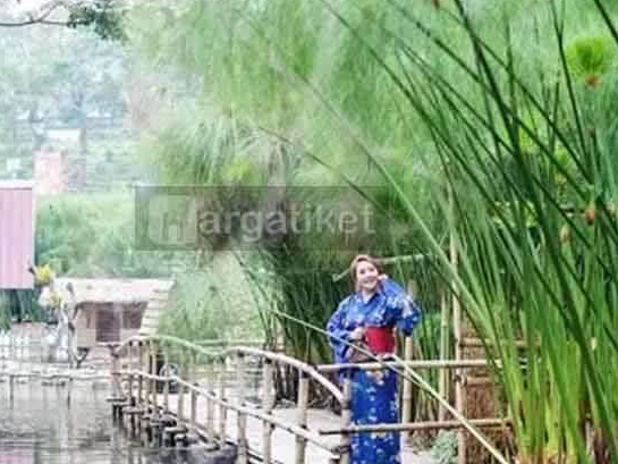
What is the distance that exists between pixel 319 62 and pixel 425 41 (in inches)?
43.3

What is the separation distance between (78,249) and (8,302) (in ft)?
18.5

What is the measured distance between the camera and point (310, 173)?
1550 centimetres

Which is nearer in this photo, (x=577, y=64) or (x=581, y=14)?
(x=577, y=64)

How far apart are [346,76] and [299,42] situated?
1.06 ft

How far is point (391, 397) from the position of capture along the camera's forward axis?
10.8 meters

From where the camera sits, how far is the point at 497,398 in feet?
37.2

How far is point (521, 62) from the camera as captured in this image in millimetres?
7486

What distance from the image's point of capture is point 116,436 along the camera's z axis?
1946 cm

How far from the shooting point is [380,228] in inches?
600

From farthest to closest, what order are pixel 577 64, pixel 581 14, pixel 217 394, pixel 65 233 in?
pixel 65 233 → pixel 217 394 → pixel 581 14 → pixel 577 64

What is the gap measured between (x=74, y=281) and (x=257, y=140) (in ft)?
45.3

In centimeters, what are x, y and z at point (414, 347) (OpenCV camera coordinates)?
(70, 77, 1327)

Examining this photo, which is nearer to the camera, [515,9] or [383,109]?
[515,9]

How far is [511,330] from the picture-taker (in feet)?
27.6

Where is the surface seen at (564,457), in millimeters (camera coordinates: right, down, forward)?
(1055, 934, 8237)

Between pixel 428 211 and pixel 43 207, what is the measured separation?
103 ft

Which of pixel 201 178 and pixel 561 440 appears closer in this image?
pixel 561 440

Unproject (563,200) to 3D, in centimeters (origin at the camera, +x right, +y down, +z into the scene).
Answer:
(114, -14, 891)

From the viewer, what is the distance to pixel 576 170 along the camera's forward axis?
27.3 feet

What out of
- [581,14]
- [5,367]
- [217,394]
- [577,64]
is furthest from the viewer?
[5,367]

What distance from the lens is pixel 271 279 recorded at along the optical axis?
59.5 ft

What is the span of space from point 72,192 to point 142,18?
90.3ft
